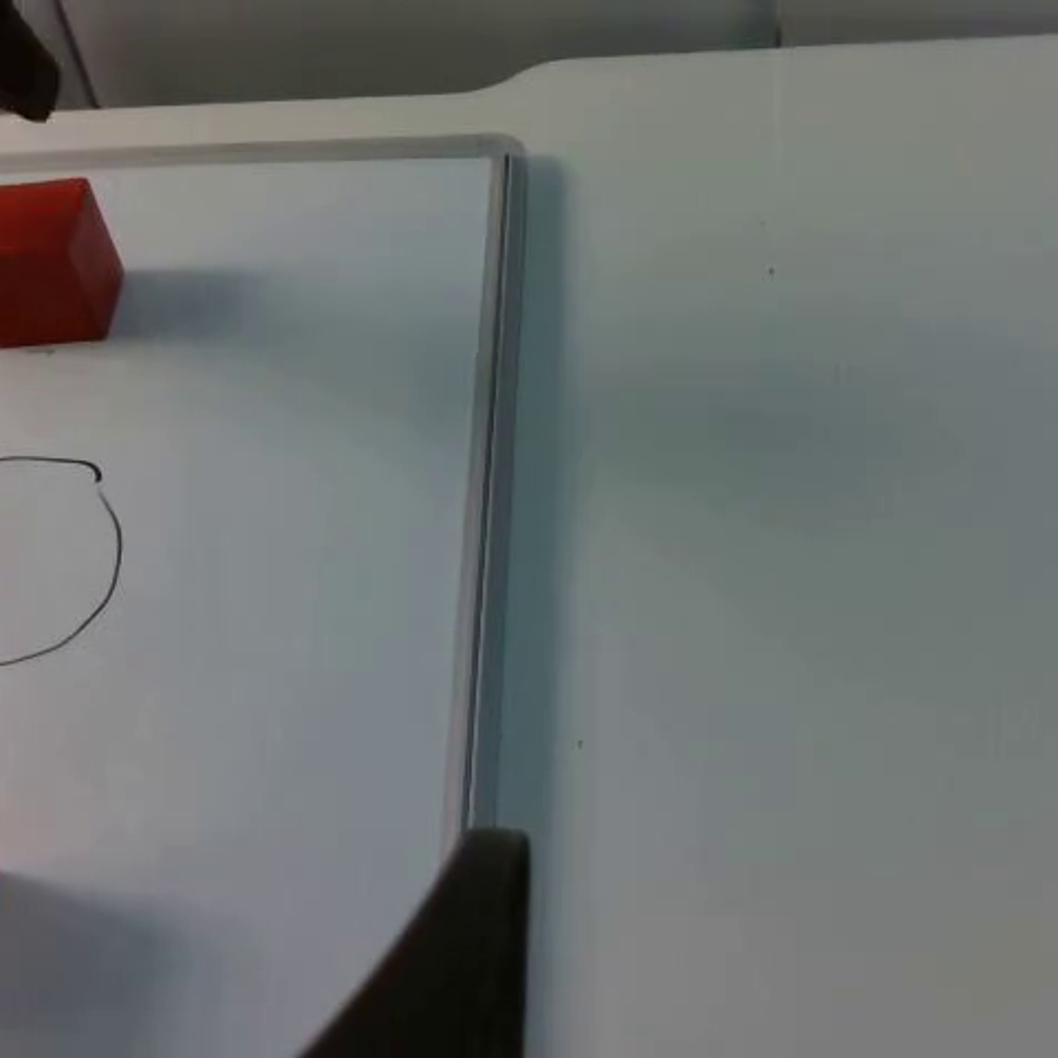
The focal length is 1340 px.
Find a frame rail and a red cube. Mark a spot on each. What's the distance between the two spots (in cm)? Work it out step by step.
Frame rail: pixel (490, 488), depth ≈ 51.3 cm
Red cube: pixel (34, 263), depth ≈ 54.9 cm
Offset in the image plane ≈ 20.8 cm
Depth offset = 54.9 - 51.3 = 3.6 cm
Total distance = sqrt(offset in the image plane^2 + depth offset^2) = sqrt(20.8^2 + 3.6^2) = 21.1 cm
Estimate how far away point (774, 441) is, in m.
0.527
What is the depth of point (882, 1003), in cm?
38.1
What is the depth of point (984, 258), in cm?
59.2
